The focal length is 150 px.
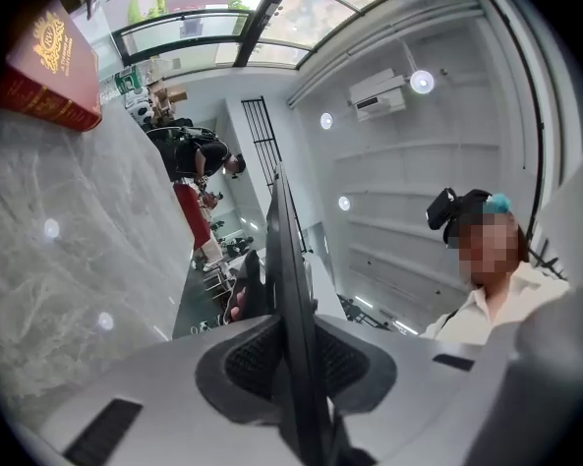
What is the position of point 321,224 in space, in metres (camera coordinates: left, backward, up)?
(-1.542, -7.489, 0.430)

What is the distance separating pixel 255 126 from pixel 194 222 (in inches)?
191.22

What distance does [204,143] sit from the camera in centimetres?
135.9

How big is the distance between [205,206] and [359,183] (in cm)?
605.4

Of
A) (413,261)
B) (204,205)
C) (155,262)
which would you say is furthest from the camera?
(413,261)

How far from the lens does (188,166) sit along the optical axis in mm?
1351

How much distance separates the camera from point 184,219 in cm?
85.6

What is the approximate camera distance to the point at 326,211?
714.3 cm

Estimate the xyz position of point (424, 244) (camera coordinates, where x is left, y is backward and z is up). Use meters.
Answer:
(-4.948, -4.498, -0.339)

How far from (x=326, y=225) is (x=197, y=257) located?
579.4cm

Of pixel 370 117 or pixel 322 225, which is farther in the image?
pixel 322 225

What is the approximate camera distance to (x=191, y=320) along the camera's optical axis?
5.241 feet

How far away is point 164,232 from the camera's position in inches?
17.91

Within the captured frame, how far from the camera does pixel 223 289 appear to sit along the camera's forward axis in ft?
10.349

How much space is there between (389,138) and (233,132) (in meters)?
5.270

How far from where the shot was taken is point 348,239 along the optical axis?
7.938 metres

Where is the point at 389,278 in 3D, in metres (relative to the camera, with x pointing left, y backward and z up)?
(-4.744, -6.239, -2.140)

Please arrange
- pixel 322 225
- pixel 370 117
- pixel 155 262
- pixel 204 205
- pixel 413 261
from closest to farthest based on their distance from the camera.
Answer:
1. pixel 155 262
2. pixel 204 205
3. pixel 370 117
4. pixel 413 261
5. pixel 322 225

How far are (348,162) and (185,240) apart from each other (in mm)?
6837

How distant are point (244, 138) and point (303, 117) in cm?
294.4

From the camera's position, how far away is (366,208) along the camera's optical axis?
6251mm

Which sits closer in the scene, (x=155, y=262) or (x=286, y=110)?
(x=155, y=262)

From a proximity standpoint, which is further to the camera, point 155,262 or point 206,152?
point 206,152
